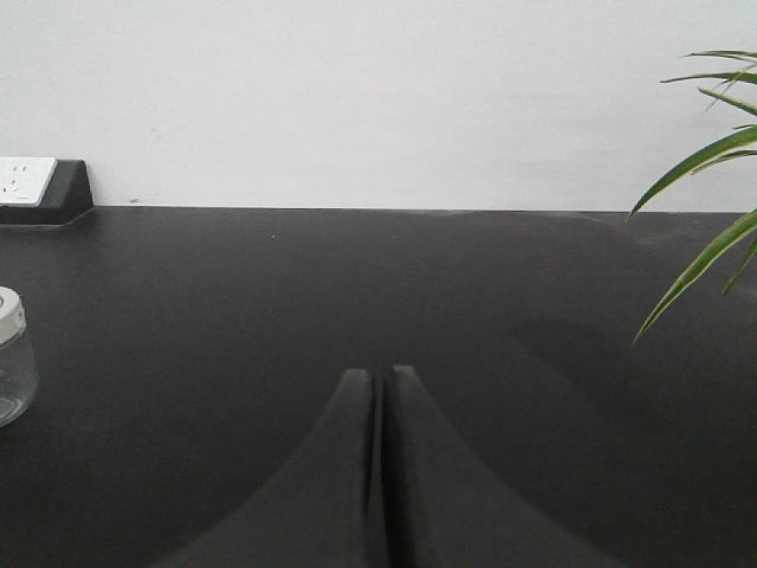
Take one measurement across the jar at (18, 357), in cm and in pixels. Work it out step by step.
Physical size ≈ 7.9 cm
Edge pixels: (18, 297), (18, 415)
Size in the image = 415 − 297 = 118 px
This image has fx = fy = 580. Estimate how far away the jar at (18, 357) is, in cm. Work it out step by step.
Depth = focal length × physical size ÷ size in the image = 580 × 7.9 ÷ 118 = 38.8 cm
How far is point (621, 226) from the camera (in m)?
0.83
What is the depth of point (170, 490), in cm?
34.6
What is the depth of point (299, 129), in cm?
82.5
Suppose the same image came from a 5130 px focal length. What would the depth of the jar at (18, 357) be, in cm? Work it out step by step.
Depth = focal length × physical size ÷ size in the image = 5130 × 7.9 ÷ 118 = 343.4 cm
